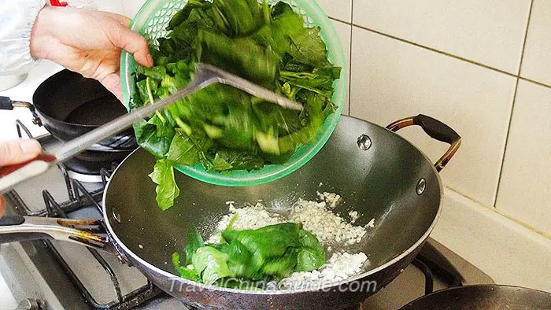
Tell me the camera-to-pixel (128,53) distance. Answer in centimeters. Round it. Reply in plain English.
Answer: Pixel (128,53) has a depth from the camera of 87 cm.
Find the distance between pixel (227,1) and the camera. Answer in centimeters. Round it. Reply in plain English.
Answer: The distance between the lens and pixel (227,1) is 84 cm.
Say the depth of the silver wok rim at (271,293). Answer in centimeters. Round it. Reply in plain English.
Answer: The range from the camera to the silver wok rim at (271,293) is 74 cm.
